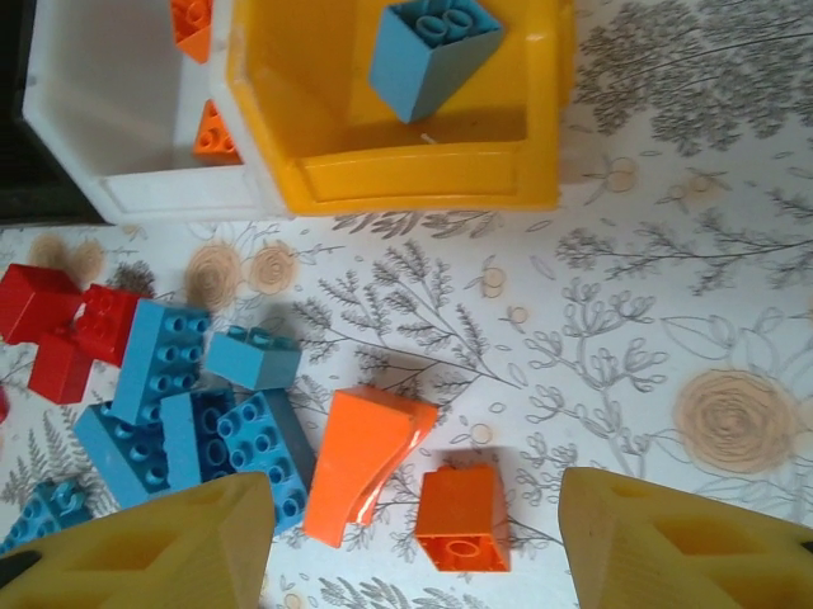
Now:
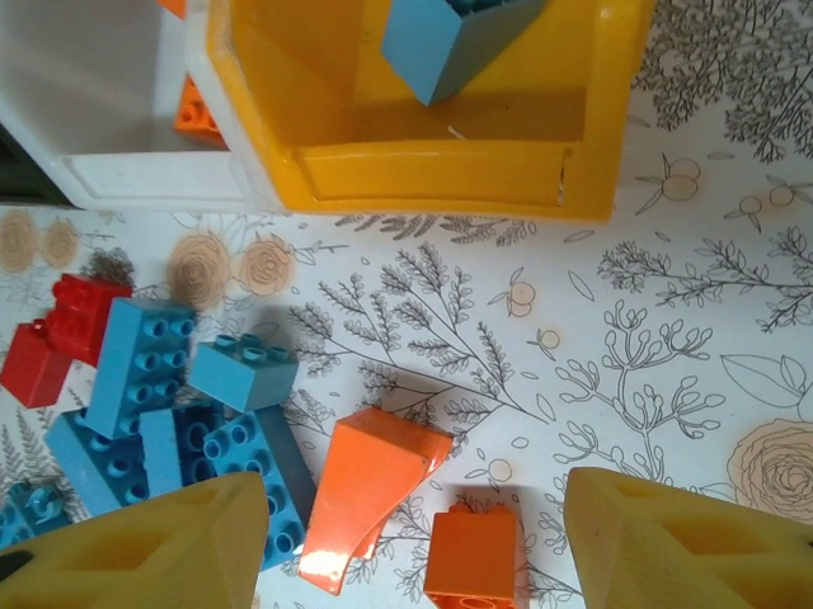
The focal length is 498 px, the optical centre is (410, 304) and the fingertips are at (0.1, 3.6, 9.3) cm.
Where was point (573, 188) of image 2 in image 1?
[524, 179]
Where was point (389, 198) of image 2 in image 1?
[377, 197]
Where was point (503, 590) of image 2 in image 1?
[484, 528]
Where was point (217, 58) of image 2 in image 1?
[235, 86]
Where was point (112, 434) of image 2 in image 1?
[135, 421]
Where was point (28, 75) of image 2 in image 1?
[72, 108]
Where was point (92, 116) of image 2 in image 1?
[123, 144]
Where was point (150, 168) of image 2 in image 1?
[174, 183]
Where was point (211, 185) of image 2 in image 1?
[226, 196]
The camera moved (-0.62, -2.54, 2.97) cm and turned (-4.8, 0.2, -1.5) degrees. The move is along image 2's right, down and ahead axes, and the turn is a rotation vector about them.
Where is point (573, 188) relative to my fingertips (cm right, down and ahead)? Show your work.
Match in image 1: (524, 179)
Lens distortion: small
With the camera's turn undone = (524, 179) rotated by (4.8, -0.2, 1.5) degrees = (529, 137)
Parallax in y = 137 - 188 = -51 px
Pixels from centre = 137 - 304 = -167 px
Depth = (focal length · move down - pixels from centre · move ahead) / parallax = (498 · (-2.54) - (-167) · 2.97) / (-51) = (-1264.92 - (-495.99)) / (-51) = -768.93 / (-51) = 15.1 cm
Right of the camera = (x - centre x) · depth / focal length = (573 - 410) · 15.1 / 498 = 4.9 cm
Down from the camera = (y - centre y) · depth / focal length = (188 - 304) · 15.1 / 498 = -3.5 cm
From the fingertips = (right, down, depth) - fingertips = (4.9, -3.5, 15.1) - (0.1, 3.6, 9.3) = (4.8, -7.1, 5.8) cm
Would closing now pinch that exact spot? no
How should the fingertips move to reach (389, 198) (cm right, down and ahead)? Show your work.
Match in image 1: (377, 197)
Lens distortion: small
With the camera's turn undone = (377, 197) rotated by (4.8, -0.2, 1.5) degrees = (378, 152)
Parallax in y = 152 - 198 = -46 px
Pixels from centre = 152 - 304 = -152 px
Depth = (focal length · move down - pixels from centre · move ahead) / parallax = (498 · (-2.54) - (-152) · 2.97) / (-46) = (-1264.92 - (-451.44)) / (-46) = -813.48 / (-46) = 17.7 cm
Right of the camera = (x - centre x) · depth / focal length = (389 - 410) · 17.7 / 498 = -0.7 cm
Down from the camera = (y - centre y) · depth / focal length = (198 - 304) · 17.7 / 498 = -3.8 cm
From the fingertips = (right, down, depth) - fingertips = (-0.7, -3.8, 17.7) - (0.1, 3.6, 9.3) = (-0.8, -7.4, 8.4) cm
Would closing now pinch that exact spot? no
